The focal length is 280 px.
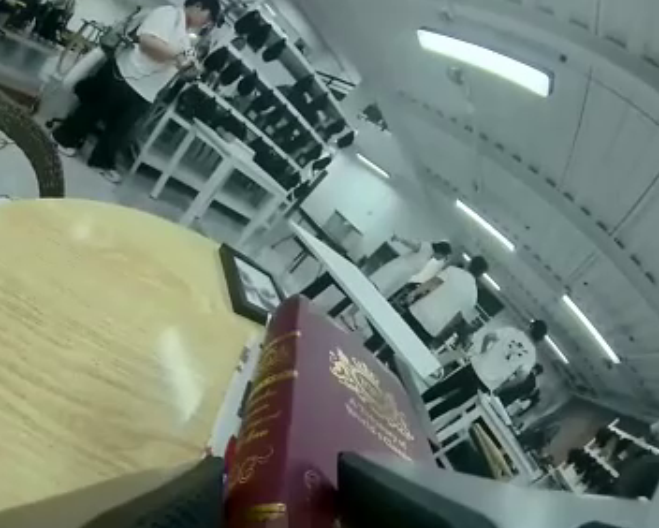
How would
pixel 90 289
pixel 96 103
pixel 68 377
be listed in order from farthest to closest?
1. pixel 96 103
2. pixel 90 289
3. pixel 68 377

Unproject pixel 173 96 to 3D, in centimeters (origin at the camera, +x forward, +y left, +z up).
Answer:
(224.4, 132.7, 159.8)

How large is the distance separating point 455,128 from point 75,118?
420.5cm

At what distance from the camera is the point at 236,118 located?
103.54 inches

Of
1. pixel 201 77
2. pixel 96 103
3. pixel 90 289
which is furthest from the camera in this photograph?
pixel 201 77

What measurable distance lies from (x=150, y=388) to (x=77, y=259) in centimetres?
12.8

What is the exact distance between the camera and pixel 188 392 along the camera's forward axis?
6.68 inches

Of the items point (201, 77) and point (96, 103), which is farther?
point (201, 77)

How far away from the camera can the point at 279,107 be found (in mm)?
2868

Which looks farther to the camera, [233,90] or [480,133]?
[480,133]

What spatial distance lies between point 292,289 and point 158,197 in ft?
5.42

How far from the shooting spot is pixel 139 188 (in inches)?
82.70

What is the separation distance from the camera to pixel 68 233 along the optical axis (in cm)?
18.7

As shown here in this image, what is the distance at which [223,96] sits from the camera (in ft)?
8.13

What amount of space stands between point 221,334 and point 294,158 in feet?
11.53

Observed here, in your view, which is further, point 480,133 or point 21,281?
point 480,133

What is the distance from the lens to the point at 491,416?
5.007ft

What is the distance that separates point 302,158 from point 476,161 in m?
2.41

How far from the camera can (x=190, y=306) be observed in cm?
25.2

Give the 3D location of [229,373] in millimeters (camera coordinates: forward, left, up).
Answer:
(219, 84, -93)

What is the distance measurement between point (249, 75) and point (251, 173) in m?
1.35

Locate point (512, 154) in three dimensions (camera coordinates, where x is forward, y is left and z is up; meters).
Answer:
(3.213, -2.170, 1.346)

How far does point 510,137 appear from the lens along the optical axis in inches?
118.24
